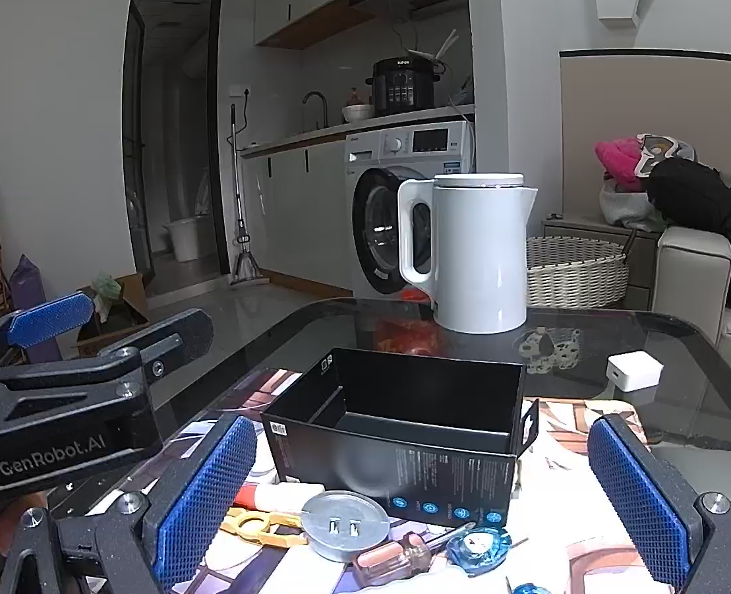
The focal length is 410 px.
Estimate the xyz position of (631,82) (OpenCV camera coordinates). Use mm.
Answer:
(1030, -887, 1197)

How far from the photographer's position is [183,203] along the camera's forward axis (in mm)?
3384

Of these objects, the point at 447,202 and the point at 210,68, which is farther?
the point at 210,68

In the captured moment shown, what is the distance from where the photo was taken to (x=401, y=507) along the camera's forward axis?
249 mm

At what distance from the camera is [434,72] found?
1.561 metres

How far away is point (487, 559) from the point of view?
19.8 cm

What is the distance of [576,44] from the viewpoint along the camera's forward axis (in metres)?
1.325

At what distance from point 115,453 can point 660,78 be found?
1.815m

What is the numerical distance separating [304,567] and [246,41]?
298.5cm

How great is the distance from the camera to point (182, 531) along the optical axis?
0.230ft

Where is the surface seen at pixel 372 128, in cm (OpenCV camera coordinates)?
(1.3, -73.5, 166.3)

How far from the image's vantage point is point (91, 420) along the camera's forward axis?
0.083m

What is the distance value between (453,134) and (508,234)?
0.889 metres

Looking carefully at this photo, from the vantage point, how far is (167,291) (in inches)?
97.89

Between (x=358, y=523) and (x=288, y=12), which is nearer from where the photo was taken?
(x=358, y=523)

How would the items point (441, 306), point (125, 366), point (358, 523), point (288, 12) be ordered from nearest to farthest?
1. point (125, 366)
2. point (358, 523)
3. point (441, 306)
4. point (288, 12)

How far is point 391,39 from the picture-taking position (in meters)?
2.011

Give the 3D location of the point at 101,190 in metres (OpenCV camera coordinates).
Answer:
(-1.195, -0.470, 1.483)

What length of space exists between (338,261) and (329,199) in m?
0.319

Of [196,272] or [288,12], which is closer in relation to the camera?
[288,12]

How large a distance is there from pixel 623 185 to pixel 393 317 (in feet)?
3.285

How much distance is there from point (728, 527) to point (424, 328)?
558 millimetres

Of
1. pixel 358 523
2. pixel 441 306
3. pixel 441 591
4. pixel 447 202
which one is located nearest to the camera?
pixel 441 591
